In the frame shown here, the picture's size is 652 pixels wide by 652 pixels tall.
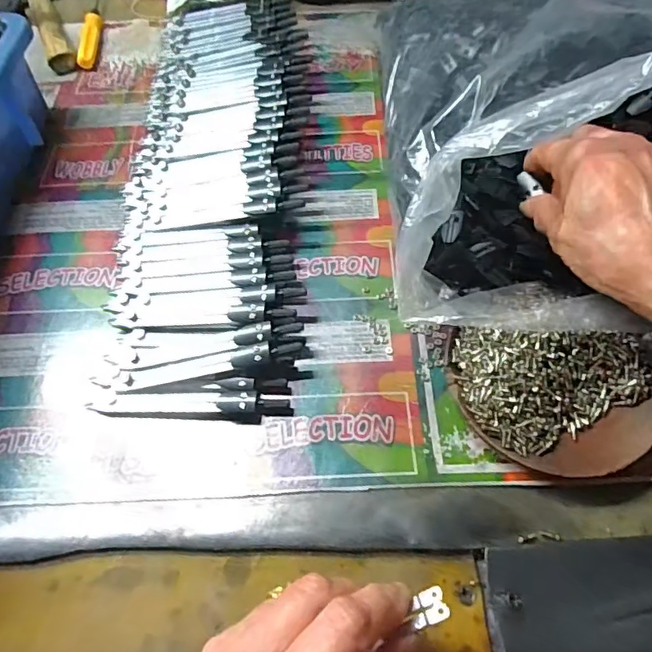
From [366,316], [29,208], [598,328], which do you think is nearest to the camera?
[598,328]

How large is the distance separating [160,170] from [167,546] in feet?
0.837

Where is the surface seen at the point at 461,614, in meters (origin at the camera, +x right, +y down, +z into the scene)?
(0.064, 0.135, 0.249)

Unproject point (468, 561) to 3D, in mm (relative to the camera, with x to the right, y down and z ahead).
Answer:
(70, 115, 259)

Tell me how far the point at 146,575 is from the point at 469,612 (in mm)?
156

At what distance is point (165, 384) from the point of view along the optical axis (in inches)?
11.98

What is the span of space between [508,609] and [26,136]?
439 mm

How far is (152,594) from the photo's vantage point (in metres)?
0.259

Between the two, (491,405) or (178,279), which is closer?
(491,405)

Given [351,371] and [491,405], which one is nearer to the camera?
[491,405]

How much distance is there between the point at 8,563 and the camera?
0.872ft

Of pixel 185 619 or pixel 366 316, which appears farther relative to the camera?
pixel 366 316

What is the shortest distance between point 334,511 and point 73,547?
132 millimetres

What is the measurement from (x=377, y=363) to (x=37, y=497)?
7.82 inches

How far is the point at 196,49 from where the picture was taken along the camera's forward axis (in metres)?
0.448

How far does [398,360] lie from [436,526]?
95mm

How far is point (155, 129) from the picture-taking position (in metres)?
0.411

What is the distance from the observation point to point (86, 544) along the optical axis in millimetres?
270

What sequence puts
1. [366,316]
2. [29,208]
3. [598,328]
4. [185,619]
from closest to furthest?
[185,619] → [598,328] → [366,316] → [29,208]

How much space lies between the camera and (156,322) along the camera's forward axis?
0.324 meters

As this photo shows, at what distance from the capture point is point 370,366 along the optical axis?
0.312 meters

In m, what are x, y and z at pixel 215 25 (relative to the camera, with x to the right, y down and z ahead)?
(-0.100, -0.274, 0.457)

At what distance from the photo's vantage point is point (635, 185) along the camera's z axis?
9.48 inches
